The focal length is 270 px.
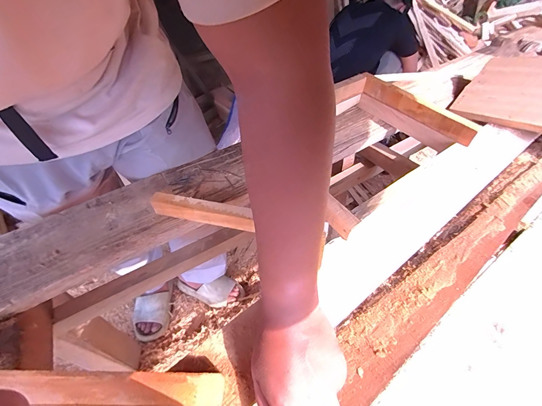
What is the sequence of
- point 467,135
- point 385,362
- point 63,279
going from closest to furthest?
1. point 385,362
2. point 63,279
3. point 467,135

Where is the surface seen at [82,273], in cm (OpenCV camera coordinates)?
(-29.3, 11.0, 42.8)

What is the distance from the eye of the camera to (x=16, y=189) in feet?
1.552

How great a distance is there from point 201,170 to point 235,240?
16.4cm

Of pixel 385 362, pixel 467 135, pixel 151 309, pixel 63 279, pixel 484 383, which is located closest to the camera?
pixel 385 362

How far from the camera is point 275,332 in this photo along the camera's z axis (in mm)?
291

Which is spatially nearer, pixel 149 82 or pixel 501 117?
pixel 149 82

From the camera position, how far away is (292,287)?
279 millimetres

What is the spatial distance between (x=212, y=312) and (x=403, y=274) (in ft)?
2.367

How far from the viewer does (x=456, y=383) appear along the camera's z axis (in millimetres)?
740

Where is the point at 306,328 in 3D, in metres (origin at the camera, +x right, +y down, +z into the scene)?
(0.038, 0.136, 0.297)

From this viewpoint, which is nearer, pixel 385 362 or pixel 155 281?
pixel 385 362

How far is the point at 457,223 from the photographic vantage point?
47.3cm

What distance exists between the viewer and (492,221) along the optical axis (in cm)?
46.1

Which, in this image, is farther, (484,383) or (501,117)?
(484,383)

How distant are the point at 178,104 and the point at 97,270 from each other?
32.2cm

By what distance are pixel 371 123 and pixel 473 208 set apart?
0.289 m

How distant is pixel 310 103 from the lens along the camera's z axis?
8.02 inches

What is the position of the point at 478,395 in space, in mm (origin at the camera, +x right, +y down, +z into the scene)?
(569, 528, 752)

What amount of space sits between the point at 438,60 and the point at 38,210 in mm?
2455

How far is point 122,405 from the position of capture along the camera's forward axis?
0.294m

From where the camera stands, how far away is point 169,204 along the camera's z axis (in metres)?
0.463

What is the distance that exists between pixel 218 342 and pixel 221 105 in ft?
5.146
